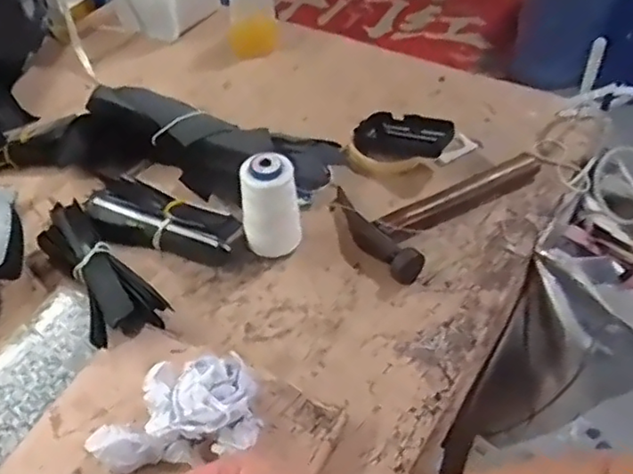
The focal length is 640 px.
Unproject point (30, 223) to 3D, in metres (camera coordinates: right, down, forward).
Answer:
(-0.313, -0.015, 0.677)

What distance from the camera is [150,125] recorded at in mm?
696

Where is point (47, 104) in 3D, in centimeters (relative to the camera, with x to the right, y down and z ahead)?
(-35.4, -17.5, 81.5)

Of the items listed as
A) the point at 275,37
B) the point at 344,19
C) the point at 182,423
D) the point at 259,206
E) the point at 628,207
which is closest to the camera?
the point at 182,423

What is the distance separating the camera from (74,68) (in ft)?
2.82

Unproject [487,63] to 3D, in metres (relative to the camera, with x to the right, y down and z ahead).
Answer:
(0.555, -0.567, 2.142)

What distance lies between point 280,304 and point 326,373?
0.09 m

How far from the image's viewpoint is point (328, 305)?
0.59 meters

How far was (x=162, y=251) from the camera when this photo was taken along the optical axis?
0.64 metres

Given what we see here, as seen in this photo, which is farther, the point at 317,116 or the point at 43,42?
the point at 43,42

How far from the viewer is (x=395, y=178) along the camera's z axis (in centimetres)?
69.8

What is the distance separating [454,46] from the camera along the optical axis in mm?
2116

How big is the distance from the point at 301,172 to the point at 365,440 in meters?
0.30

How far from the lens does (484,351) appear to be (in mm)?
566

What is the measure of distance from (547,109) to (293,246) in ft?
1.12

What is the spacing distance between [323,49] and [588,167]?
383 mm

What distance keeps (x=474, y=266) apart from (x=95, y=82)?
558 mm

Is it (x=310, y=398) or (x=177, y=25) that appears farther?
(x=177, y=25)

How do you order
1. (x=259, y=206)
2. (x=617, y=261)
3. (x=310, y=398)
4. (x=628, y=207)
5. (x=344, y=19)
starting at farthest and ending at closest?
(x=344, y=19) > (x=628, y=207) > (x=617, y=261) > (x=259, y=206) > (x=310, y=398)

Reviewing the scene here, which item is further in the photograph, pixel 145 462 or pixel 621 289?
pixel 621 289

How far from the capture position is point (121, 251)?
2.088 feet

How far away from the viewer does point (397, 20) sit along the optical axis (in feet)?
7.40

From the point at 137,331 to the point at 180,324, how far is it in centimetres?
4.4
